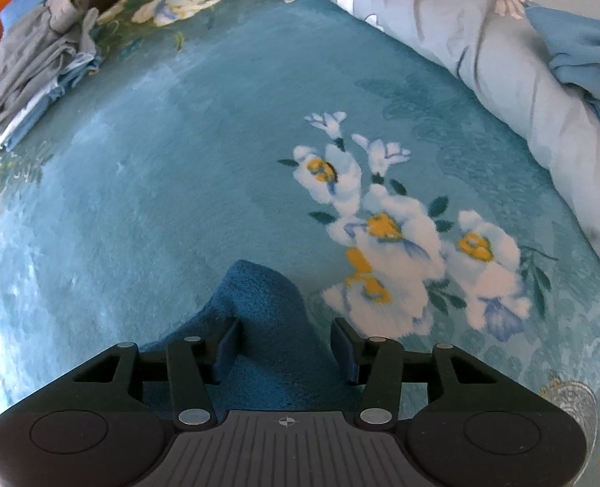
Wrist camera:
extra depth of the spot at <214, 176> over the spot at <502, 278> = 0.042 metres.
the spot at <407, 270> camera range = 0.206 metres.
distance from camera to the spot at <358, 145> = 0.237 metres.
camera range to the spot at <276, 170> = 0.236 metres.
